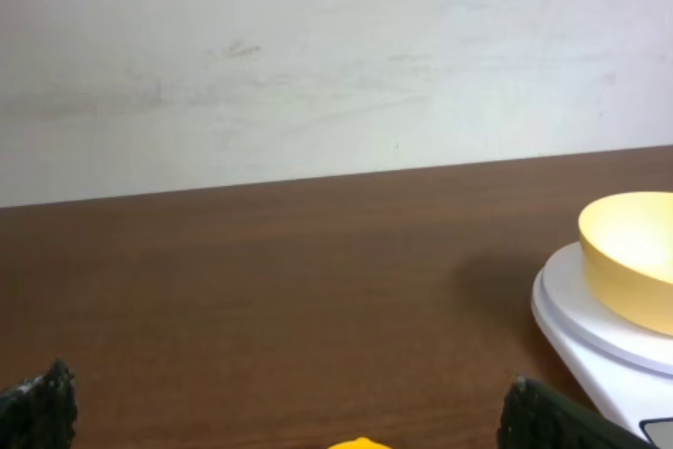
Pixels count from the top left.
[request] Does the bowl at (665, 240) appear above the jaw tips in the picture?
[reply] Yes.
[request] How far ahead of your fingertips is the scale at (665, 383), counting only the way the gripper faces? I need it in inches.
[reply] 5.1in or so.
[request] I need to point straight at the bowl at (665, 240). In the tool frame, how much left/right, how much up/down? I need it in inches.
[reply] Move 10.5in to the right and 3.1in down.
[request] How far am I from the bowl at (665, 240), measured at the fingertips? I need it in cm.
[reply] Roughly 36.0cm.
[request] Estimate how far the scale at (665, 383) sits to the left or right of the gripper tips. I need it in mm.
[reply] Best guess: 213mm to the right.
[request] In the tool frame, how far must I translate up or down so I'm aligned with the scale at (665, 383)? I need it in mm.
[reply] Shift 121mm down.
